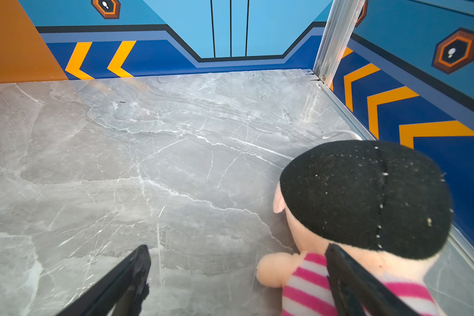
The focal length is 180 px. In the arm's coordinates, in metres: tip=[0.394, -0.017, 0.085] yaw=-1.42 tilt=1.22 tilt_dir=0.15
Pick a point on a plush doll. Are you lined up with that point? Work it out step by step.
Plush doll: pixel (366, 195)
Spot straight below the gripper: (235, 283)
Gap right in the image ≈ 0.080 m
Gap up in the image ≈ 0.028 m
Image right, in the arm's axes = (cos(yaw), sin(yaw)) = (cos(-1.42), sin(-1.42)) = (0.150, -0.989)
Image up, in the arm's axes = (-sin(yaw), cos(yaw)) = (0.989, 0.150)
Move = gap right · image right + gap up · image up = 0.080 · (0.150, -0.989) + 0.028 · (0.989, 0.150) = (0.040, -0.075) m
Goal = tip + move = (0.394, -0.017) + (0.040, -0.075) = (0.434, -0.092) m
Distance to move = √(0.040² + (-0.075)²) = 0.085 m
Lined up (within 0.02 m)? 0.085 ≥ 0.02, so no
